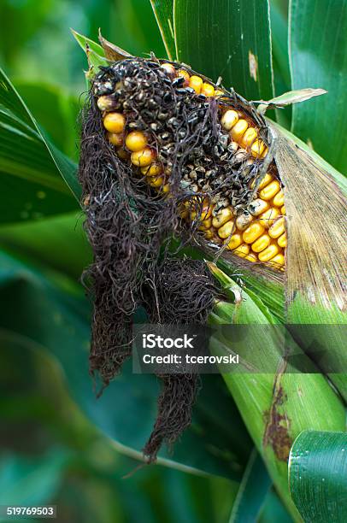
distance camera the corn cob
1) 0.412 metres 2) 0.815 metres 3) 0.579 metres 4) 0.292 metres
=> 4
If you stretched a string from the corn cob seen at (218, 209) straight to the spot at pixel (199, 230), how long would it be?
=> 0.011 metres
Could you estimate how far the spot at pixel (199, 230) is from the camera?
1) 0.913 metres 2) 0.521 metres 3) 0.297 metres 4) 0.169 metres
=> 3
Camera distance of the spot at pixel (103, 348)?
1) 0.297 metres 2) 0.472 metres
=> 1
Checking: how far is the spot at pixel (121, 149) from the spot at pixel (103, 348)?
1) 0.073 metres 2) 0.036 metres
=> 1
